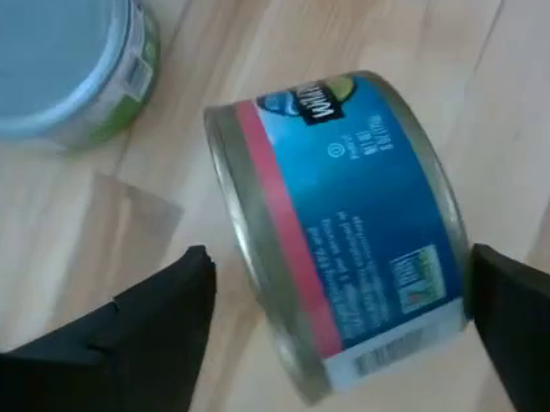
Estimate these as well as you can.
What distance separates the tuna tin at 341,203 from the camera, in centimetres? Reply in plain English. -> From the viewpoint of this photo, the tuna tin at 341,203 is 8.4 centimetres away.
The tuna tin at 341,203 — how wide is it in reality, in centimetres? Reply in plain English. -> Width-wise, the tuna tin at 341,203 comes in at 4.4 centimetres.
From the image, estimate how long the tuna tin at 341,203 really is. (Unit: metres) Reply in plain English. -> The real-world length of the tuna tin at 341,203 comes to approximately 0.065 metres.
